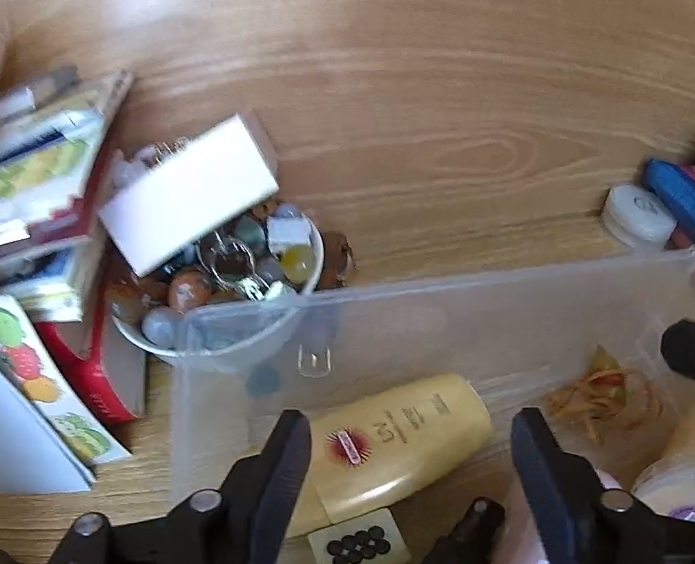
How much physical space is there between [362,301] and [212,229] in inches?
2.69

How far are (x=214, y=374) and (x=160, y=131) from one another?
5.18 inches

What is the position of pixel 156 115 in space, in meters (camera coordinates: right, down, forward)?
(-0.103, -0.087, 0.195)

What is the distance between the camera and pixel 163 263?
182mm

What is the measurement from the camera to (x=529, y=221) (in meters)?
0.308

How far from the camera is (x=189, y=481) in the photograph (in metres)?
0.104

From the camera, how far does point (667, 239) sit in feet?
0.905

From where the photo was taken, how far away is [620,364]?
21.0 centimetres

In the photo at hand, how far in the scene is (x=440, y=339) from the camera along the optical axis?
17.8 cm

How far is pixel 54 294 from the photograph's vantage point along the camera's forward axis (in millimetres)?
126

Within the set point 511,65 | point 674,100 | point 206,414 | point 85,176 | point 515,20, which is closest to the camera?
point 85,176

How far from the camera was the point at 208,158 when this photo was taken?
151 mm

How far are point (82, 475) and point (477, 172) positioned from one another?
295 mm

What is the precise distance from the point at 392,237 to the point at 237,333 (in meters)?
0.154

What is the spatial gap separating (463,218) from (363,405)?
0.562 ft

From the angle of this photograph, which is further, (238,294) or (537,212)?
(537,212)

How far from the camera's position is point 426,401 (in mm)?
169

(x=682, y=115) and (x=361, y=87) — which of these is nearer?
(x=361, y=87)

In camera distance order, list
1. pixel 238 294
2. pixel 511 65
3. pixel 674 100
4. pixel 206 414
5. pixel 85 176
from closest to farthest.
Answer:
1. pixel 85 176
2. pixel 206 414
3. pixel 238 294
4. pixel 511 65
5. pixel 674 100

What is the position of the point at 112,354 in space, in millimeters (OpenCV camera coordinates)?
(-107, 30, 169)

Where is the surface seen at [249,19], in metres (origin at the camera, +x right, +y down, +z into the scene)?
(-0.053, -0.128, 0.176)

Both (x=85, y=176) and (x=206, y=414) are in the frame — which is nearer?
(x=85, y=176)

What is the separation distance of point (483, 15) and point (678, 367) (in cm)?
20.4
